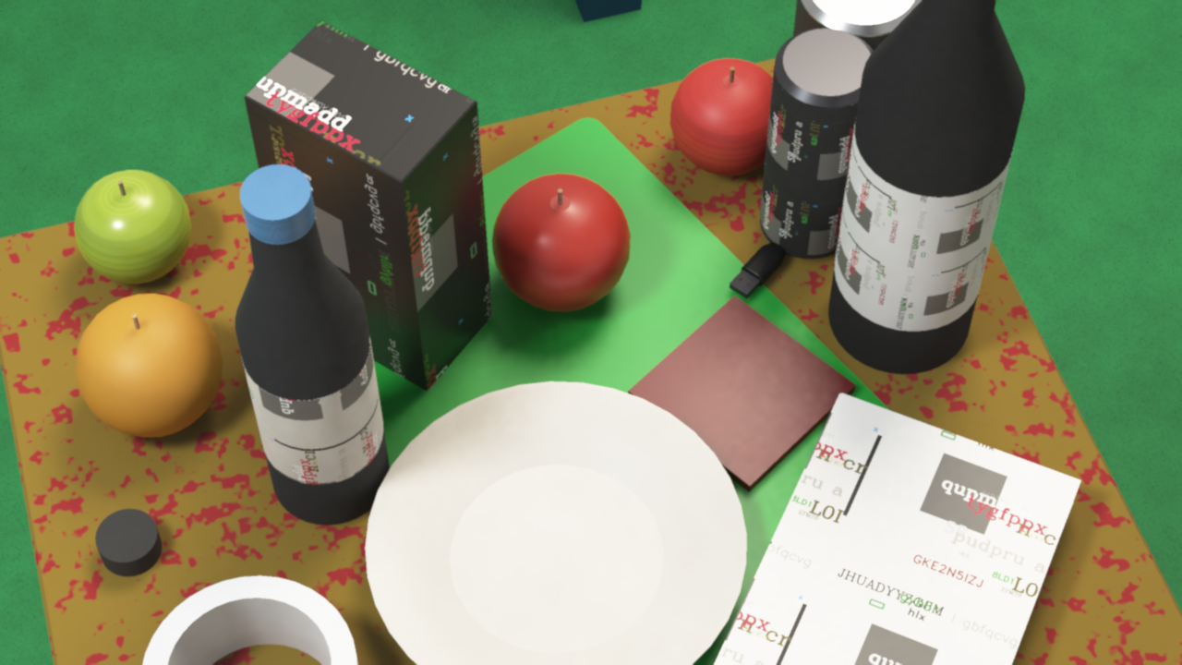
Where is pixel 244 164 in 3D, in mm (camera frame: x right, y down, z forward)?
(-384, -186, 2428)

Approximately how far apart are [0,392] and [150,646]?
1.31 meters

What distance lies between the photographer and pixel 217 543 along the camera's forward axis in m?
1.10

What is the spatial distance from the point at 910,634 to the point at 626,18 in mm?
1596

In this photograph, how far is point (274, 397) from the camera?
1009 mm

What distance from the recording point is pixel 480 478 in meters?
1.11

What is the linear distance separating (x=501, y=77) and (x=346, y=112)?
148.6 centimetres

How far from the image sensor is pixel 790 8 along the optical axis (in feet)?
8.39

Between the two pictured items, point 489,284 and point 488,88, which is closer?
point 489,284

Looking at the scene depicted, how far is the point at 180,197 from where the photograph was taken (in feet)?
3.85

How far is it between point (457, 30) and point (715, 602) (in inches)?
61.98

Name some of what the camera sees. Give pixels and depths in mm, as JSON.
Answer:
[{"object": "USB stick", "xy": [758, 269], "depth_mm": 1178}, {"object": "plate", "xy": [556, 534], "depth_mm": 1093}]

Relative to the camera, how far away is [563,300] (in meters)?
1.14

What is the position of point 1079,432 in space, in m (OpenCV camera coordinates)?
(0.253, 0.052, 1.132)

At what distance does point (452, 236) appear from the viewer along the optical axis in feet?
3.54

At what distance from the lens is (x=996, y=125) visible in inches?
39.41

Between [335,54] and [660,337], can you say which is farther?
[660,337]
